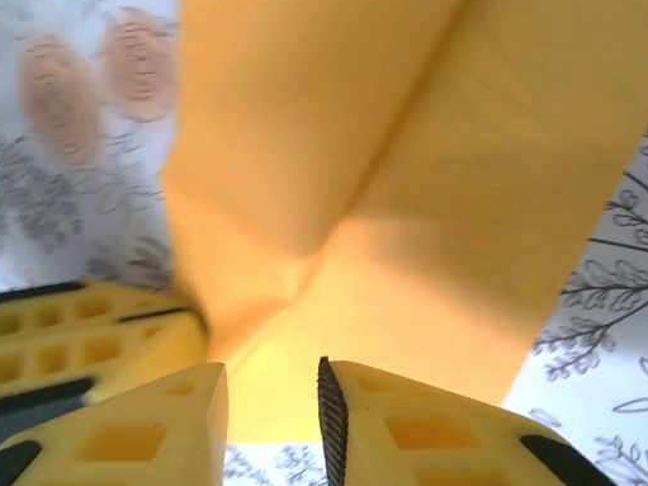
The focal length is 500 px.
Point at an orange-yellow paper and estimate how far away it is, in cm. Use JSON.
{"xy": [474, 187], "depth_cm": 9.3}
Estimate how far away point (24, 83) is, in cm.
16.3
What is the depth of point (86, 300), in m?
0.15
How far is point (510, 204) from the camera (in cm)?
9.1
